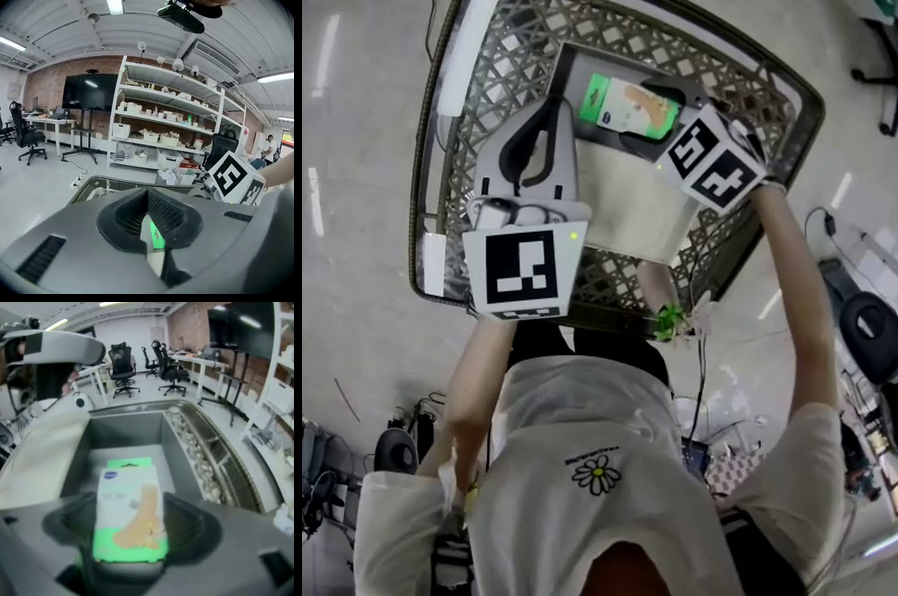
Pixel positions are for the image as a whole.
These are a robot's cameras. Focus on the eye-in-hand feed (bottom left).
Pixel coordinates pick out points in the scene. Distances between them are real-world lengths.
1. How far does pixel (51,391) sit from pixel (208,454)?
11.0 in
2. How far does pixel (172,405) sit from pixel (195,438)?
5.6 in
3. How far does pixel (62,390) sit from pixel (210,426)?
11.6 in
